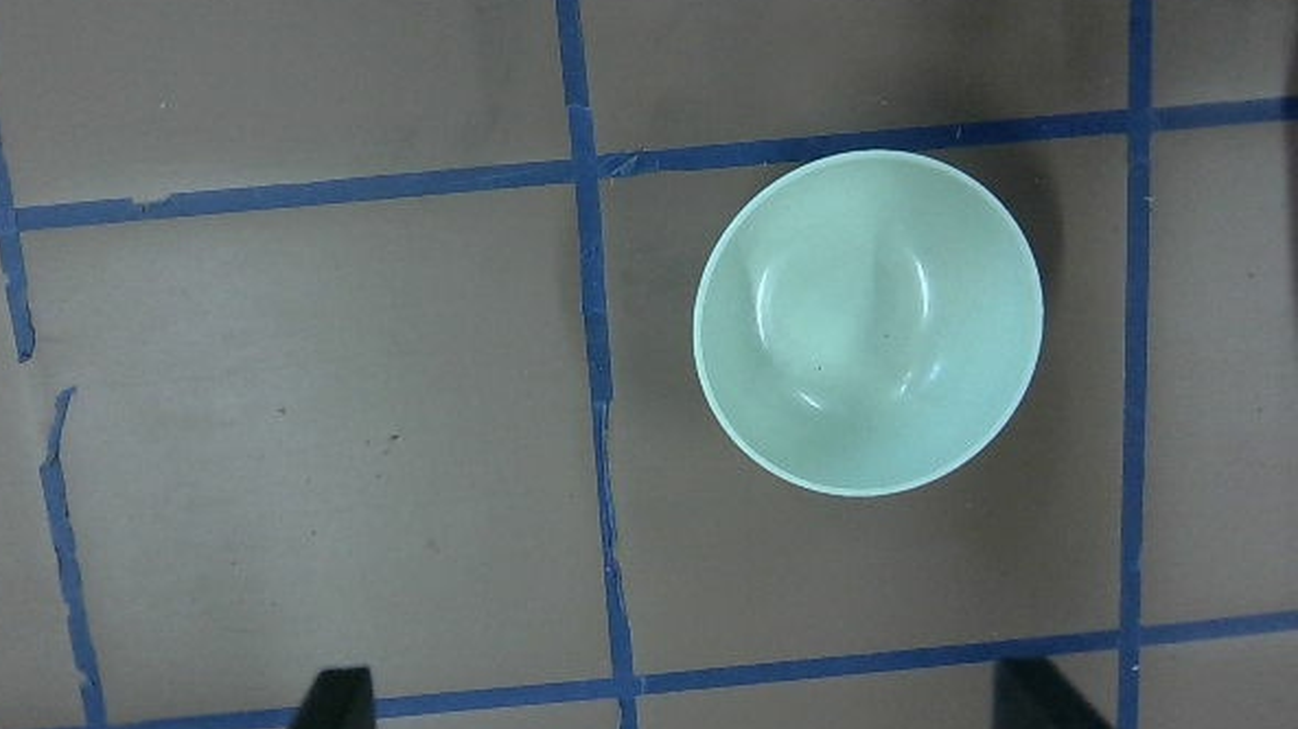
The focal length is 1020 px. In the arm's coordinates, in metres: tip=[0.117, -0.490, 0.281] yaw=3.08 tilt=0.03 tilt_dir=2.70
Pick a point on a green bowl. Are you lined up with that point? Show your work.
Green bowl: pixel (872, 307)
Where the gripper would land: (613, 370)
Error right in the image: about 0.112 m
Error up in the image: about 0.025 m
Image right, in the arm's axes = (cos(yaw), sin(yaw)) = (cos(3.08), sin(3.08)) = (-0.998, 0.062)
Image up, in the arm's axes = (-sin(yaw), cos(yaw)) = (-0.062, -0.998)
Move = error right * image right + error up * image up = 0.112 * (-0.998, 0.062) + 0.025 * (-0.062, -0.998) = (-0.113, -0.018) m
Goal = tip + move = (0.117, -0.490) + (-0.113, -0.018) = (0.004, -0.508) m
Distance to move = sqrt((-0.113)^2 + (-0.018)^2) = 0.114 m
Lined up (within 0.02 m)? 0.114 >= 0.02, so no
